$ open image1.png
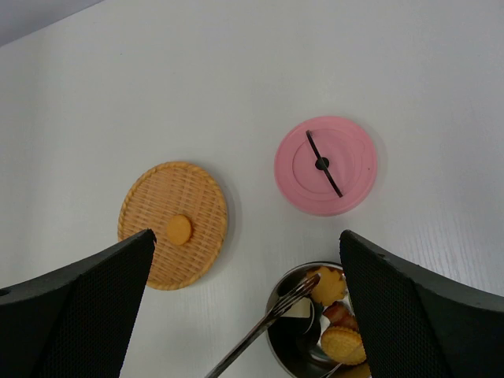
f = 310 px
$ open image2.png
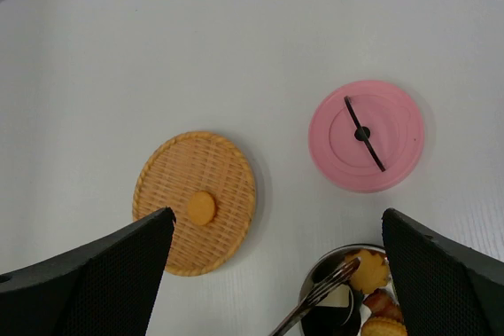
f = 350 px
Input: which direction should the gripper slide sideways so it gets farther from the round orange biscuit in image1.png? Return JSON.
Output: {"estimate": "left"}
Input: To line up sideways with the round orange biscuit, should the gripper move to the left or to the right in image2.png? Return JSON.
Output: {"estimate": "right"}
